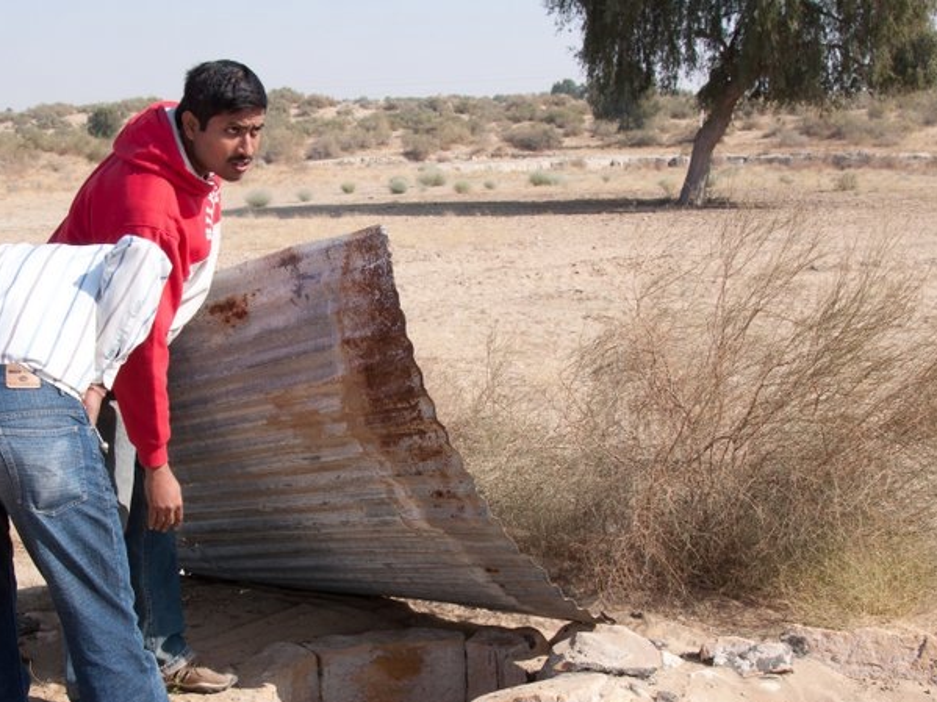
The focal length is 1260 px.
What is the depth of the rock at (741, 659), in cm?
418.0
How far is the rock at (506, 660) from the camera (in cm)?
464.5
